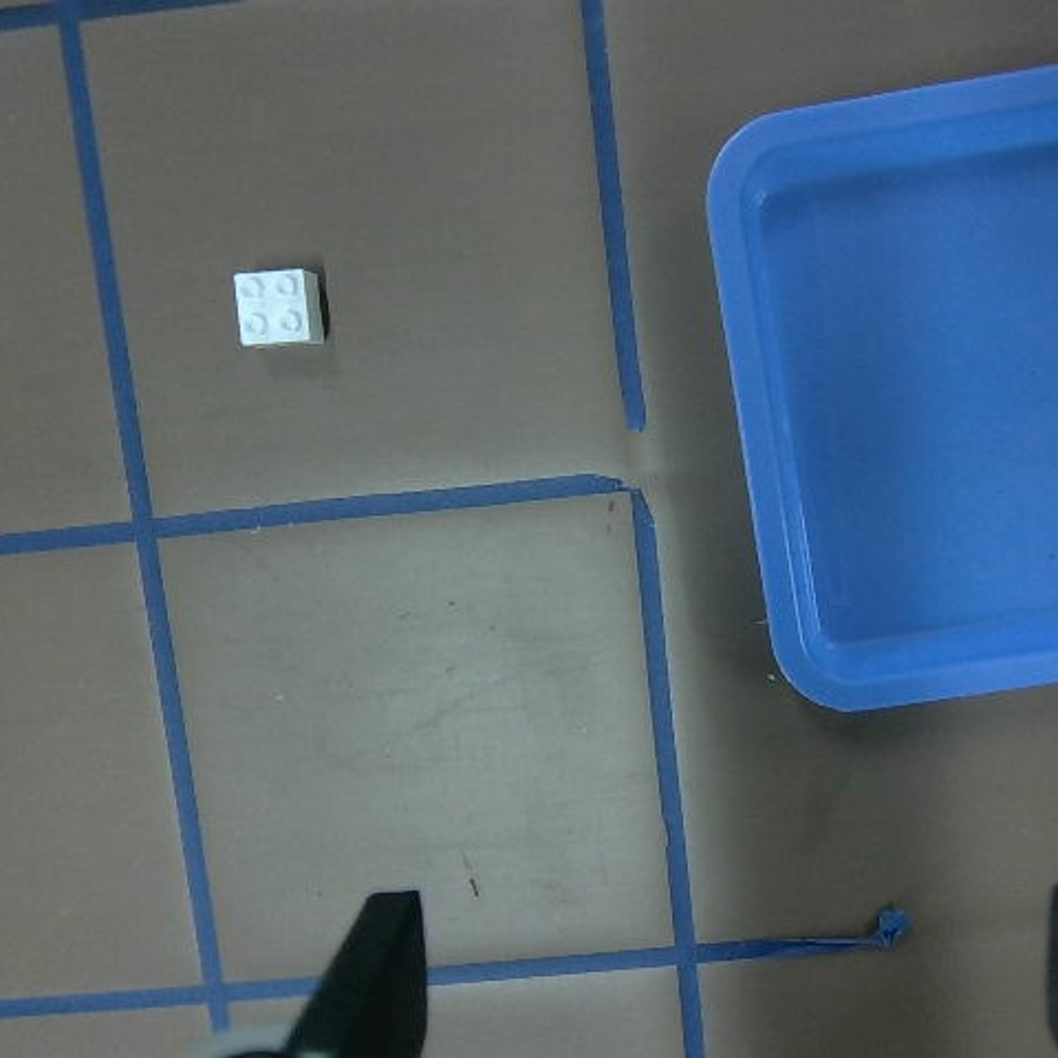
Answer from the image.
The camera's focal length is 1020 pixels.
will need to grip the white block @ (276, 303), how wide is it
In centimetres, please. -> 3.6
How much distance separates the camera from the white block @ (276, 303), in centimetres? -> 47.2
